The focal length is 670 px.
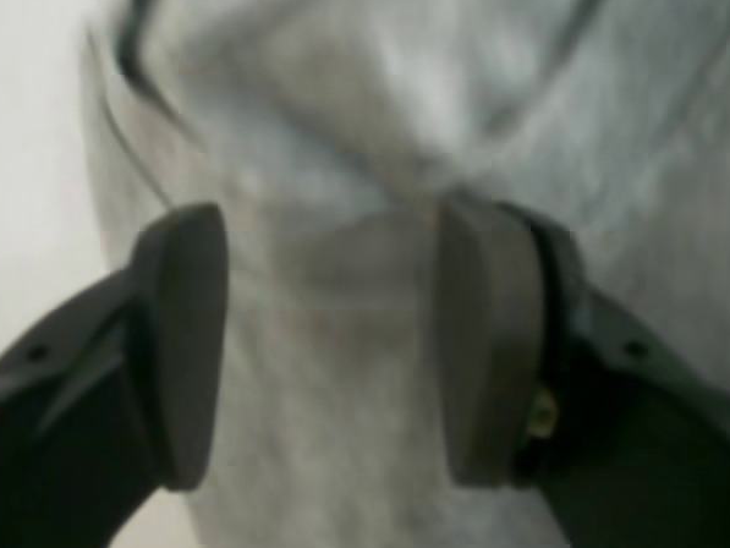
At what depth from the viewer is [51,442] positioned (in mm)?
72

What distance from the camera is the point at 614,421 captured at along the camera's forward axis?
7.8 centimetres

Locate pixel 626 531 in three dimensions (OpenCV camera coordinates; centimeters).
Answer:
(3.0, 3.0, 7.7)

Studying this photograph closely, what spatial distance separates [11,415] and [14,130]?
0.188 m

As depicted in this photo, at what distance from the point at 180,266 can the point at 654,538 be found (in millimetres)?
71

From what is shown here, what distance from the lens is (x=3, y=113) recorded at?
0.226 meters

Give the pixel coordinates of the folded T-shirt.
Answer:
(605, 245)

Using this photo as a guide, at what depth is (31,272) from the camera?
22.4cm

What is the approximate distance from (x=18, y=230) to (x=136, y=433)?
0.545ft

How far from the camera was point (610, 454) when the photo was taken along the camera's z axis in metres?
0.079

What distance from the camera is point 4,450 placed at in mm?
66

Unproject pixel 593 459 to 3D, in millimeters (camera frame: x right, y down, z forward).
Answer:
(28, 23, 82)

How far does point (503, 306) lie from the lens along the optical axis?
0.083 m

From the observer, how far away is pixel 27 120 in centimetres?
22.1

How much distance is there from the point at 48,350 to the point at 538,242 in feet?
0.213
